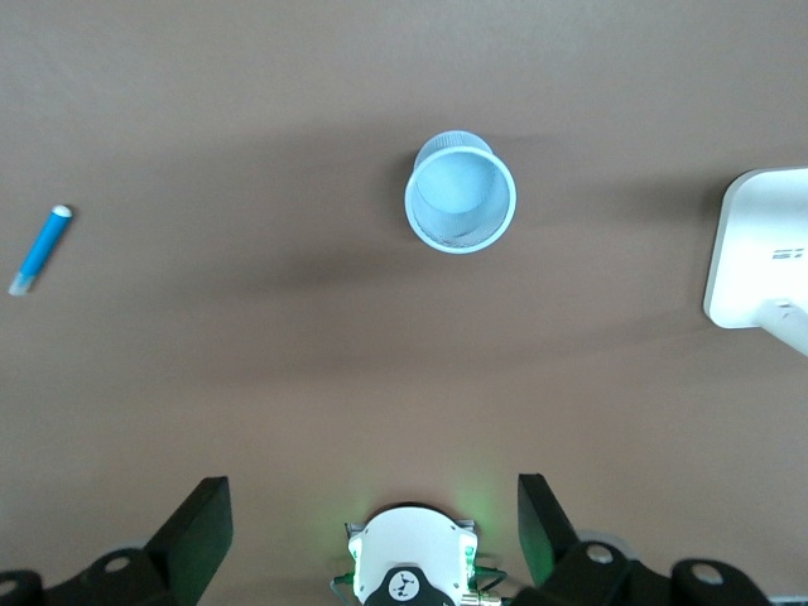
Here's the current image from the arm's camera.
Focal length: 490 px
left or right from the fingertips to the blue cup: Right
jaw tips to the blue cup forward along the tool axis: 34 centimeters
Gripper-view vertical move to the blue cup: Up
